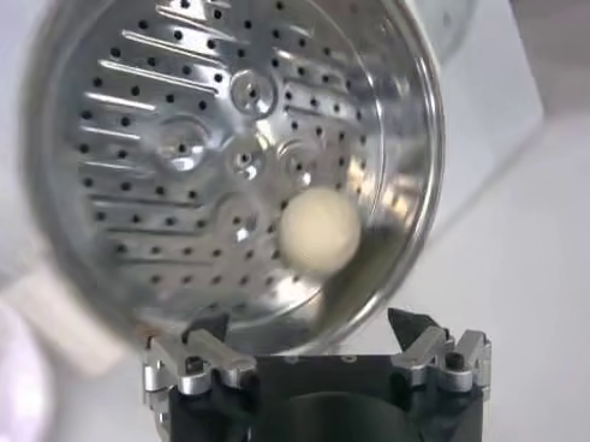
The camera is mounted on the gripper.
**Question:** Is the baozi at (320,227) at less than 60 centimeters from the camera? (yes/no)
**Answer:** Yes.

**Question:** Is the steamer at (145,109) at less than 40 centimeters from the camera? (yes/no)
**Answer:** Yes.

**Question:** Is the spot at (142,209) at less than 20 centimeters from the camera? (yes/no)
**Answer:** No.

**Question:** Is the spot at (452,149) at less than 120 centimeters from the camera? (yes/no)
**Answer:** Yes.

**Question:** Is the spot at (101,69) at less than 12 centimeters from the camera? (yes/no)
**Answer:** No.

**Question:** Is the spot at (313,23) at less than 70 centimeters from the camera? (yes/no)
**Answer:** Yes.

